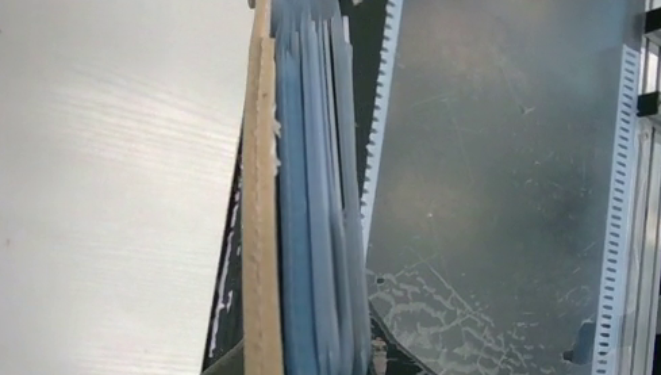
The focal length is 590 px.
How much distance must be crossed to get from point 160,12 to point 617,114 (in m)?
0.551

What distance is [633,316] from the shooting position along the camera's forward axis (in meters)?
0.706

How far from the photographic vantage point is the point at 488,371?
0.573 m

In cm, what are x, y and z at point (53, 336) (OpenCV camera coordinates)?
(-18.2, 9.8, 37.5)

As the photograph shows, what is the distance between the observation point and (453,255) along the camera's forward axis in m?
0.560

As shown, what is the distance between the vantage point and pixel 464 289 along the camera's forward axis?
565 millimetres

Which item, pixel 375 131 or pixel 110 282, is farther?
pixel 375 131

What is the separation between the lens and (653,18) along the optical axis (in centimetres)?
75.3

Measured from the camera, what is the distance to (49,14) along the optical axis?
394 mm

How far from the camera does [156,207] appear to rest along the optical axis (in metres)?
0.419

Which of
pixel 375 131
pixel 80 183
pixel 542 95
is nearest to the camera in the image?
pixel 80 183

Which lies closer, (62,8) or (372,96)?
(62,8)

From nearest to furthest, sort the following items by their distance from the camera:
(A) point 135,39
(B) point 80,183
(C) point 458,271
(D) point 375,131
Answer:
1. (B) point 80,183
2. (A) point 135,39
3. (D) point 375,131
4. (C) point 458,271

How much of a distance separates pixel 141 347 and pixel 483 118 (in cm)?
39.1

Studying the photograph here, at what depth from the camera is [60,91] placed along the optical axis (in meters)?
0.392

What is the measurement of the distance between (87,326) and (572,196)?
0.524 meters

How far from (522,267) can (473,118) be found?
0.164 metres

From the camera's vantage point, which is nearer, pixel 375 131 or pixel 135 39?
pixel 135 39

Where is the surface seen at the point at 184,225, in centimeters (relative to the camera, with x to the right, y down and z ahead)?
(-10.7, 2.8, 42.8)

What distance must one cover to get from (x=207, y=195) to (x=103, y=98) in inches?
3.89

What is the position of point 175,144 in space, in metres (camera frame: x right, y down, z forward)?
(-0.114, -0.031, 0.430)

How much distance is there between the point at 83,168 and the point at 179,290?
108 millimetres

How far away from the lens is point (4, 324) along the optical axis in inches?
14.22
